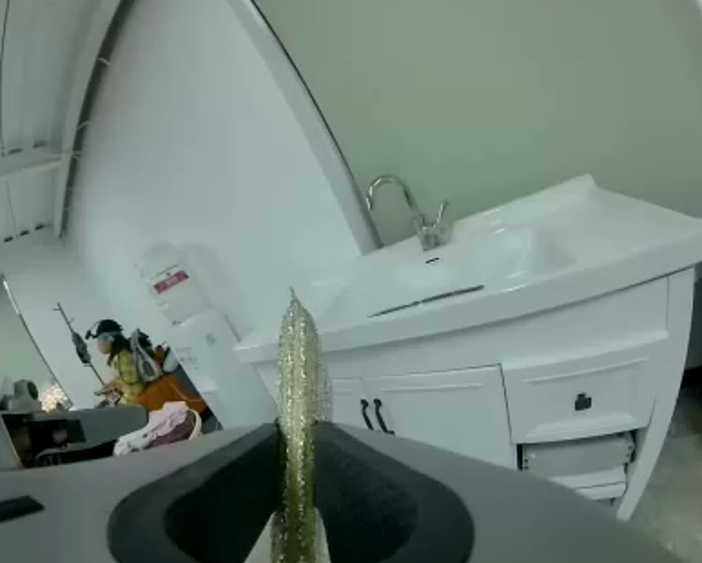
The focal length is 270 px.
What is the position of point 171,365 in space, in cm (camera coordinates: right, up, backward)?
(-127.3, -61.4, -164.4)

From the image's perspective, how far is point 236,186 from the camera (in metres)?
1.126

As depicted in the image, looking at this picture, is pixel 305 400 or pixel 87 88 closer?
pixel 305 400

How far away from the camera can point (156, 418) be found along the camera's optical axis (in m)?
1.100

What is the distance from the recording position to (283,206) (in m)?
1.073

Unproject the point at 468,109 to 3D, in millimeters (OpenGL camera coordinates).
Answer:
(410, 567, -830)

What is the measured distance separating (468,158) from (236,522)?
3.483 ft

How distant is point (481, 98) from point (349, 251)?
0.703 metres

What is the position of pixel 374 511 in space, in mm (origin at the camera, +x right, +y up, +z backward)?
(9, -66, -66)

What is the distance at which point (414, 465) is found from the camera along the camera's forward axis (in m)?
0.071

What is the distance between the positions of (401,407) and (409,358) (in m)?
0.143

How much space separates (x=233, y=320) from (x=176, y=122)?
115.8cm

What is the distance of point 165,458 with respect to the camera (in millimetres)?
60

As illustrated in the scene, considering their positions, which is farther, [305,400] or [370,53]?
[370,53]

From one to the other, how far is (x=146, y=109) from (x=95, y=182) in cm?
118.9

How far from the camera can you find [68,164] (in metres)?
1.626

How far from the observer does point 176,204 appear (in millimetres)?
1342

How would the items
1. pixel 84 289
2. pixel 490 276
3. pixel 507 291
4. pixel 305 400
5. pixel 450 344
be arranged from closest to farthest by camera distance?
pixel 305 400 < pixel 507 291 < pixel 450 344 < pixel 490 276 < pixel 84 289

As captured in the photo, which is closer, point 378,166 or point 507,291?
point 507,291

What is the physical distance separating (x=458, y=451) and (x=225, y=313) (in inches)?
55.19

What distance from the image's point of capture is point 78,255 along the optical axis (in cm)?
256.6

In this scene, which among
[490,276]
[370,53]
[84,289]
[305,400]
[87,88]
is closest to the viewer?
[305,400]

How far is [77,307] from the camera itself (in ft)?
7.978
